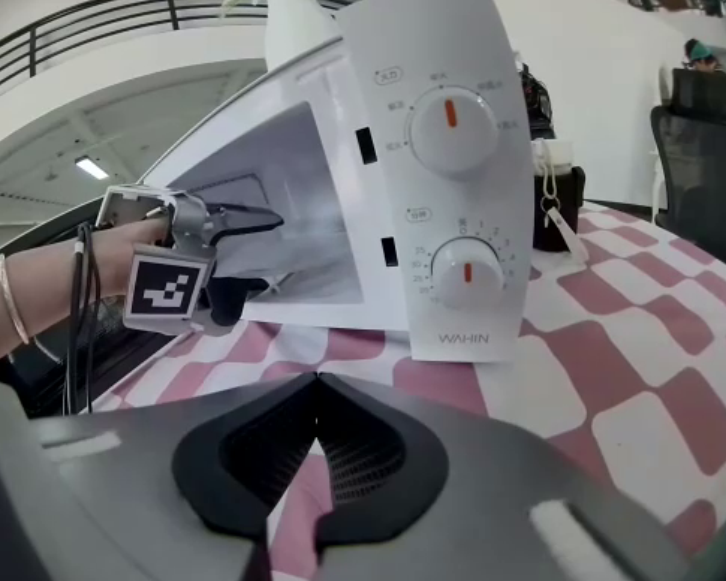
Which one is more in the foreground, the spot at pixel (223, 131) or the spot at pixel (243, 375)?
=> The spot at pixel (223, 131).
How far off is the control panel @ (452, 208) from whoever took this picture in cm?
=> About 11.5 centimeters.
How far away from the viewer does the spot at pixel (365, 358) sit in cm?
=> About 21.7 centimeters.
